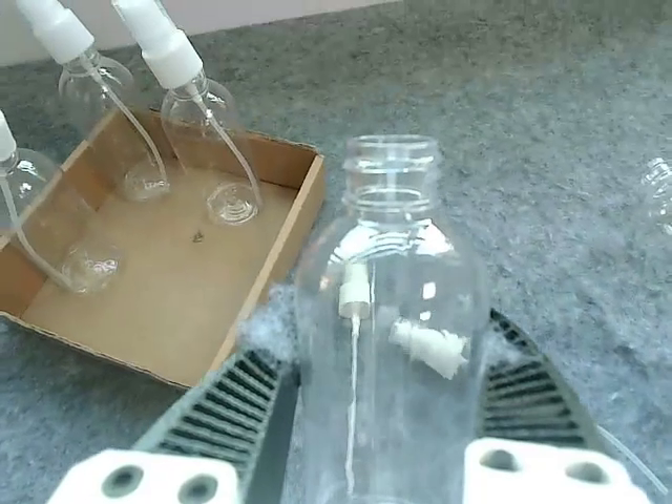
what is distance of the spot at x=155, y=81 to the camera
Answer in a sentence.
Answer: The photo places the spot at x=155, y=81 at a depth of 38.9 cm.
distance from camera to the box at x=286, y=239? Answer in a sentence.
Answer: The distance between the lens and the box at x=286, y=239 is 25.6 cm.
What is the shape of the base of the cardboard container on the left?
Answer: The base of the cardboard container is rectangular.
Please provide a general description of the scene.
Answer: A gripper with dark ribbed fingers is positioned around a clear bottle above a mottled grey-blue surface. To the left, a shallow cardboard container holds clear bottles fitted with white tops and thin tubes. Further white parts are visible through the bottle in front, and another clear object appears at the right edge.
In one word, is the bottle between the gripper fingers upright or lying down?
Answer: Upright.
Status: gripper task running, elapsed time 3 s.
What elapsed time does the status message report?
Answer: The status message reports an elapsed time of 3 seconds.
